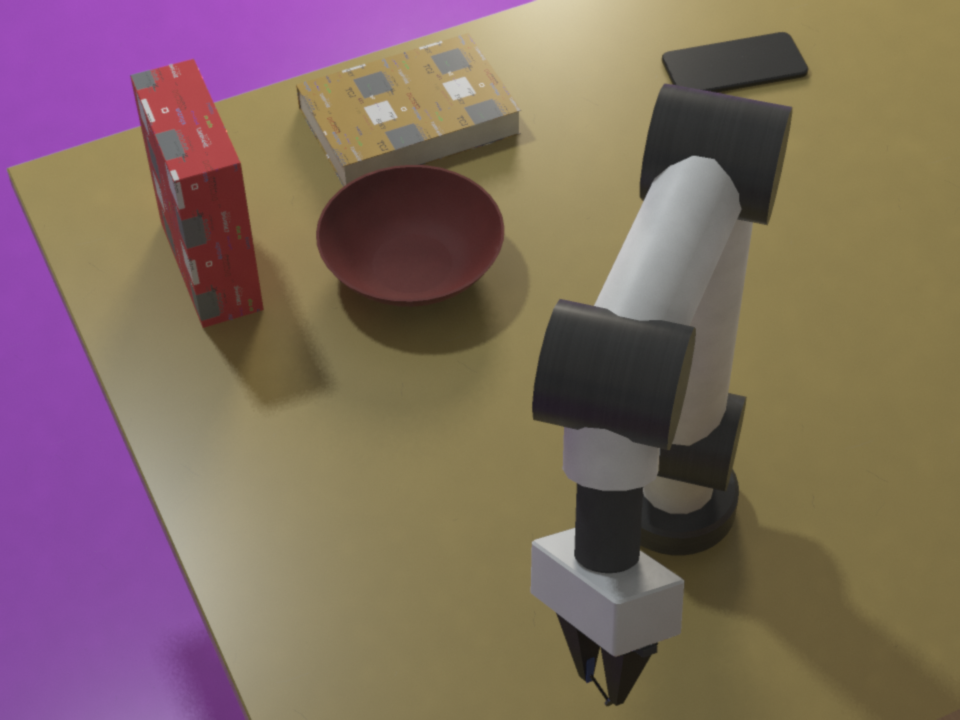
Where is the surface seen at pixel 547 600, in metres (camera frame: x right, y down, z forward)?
(0.047, 0.169, 1.267)

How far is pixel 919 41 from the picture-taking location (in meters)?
2.029

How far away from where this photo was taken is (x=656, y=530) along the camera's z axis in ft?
5.146

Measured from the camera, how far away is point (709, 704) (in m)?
1.497

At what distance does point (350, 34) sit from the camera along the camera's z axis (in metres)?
3.052

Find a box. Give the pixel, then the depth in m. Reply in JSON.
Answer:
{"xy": [198, 191], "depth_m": 1.632}

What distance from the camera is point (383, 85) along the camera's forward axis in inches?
76.40

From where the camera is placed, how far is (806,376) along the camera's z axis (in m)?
1.720

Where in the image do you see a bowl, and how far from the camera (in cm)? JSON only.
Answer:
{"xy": [410, 234], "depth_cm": 184.0}

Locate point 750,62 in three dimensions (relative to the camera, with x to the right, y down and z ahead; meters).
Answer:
(0.300, -0.330, 1.997)

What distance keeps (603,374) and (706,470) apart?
377 mm

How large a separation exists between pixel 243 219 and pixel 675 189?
578mm

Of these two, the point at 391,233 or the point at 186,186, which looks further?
the point at 391,233

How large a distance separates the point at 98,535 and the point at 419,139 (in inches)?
32.49

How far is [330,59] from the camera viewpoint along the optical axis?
118.58 inches

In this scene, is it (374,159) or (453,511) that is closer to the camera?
(453,511)

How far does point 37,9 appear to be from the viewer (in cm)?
310.4

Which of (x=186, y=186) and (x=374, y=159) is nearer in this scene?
(x=186, y=186)

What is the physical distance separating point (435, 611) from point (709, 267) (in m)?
0.482
